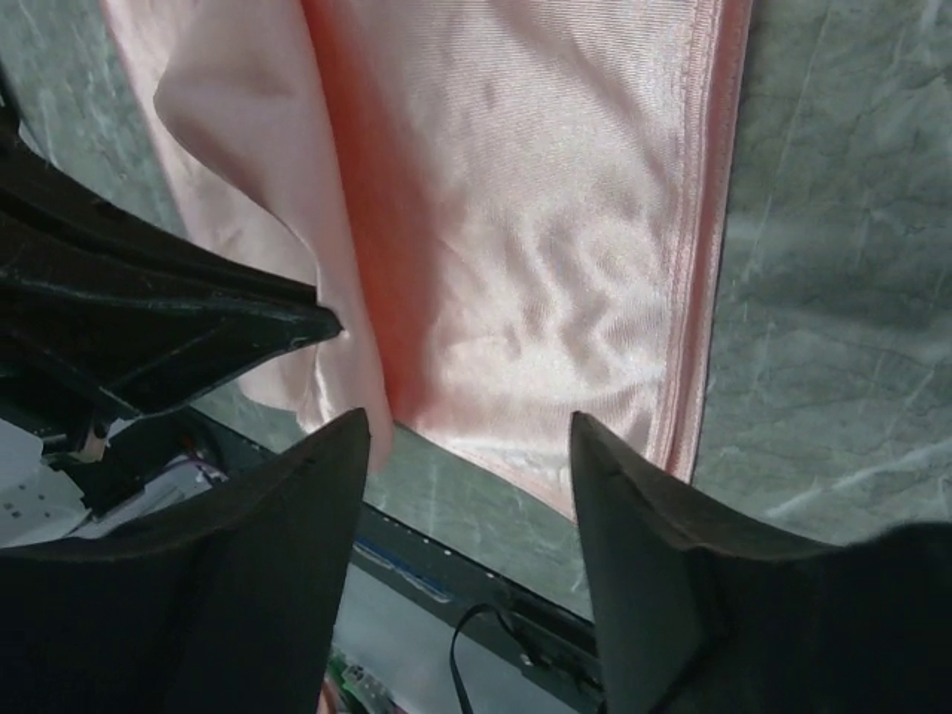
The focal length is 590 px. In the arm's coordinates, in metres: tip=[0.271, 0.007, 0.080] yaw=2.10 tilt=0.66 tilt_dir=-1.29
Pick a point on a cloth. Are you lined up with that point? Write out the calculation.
Cloth: pixel (491, 177)
Spot straight below the gripper: (602, 296)
Offset right in the picture ≈ -0.044 m
Offset up in the picture ≈ 0.029 m
Picture right, in the arm's axes = (cos(yaw), sin(yaw)) = (cos(2.10), sin(2.10)) = (-0.505, 0.863)
Picture up, in the arm's axes = (-sin(yaw), cos(yaw)) = (-0.863, -0.505)
Move = offset right × picture right + offset up × picture up = -0.044 × (-0.505, 0.863) + 0.029 × (-0.863, -0.505) = (-0.003, -0.053) m
New position = tip + move = (0.271, 0.007) + (-0.003, -0.053) = (0.268, -0.046) m
Distance to move = √((-0.003)² + (-0.053)²) = 0.053 m
Lined up (within 0.02 m)? 0.053 ≥ 0.02, so no
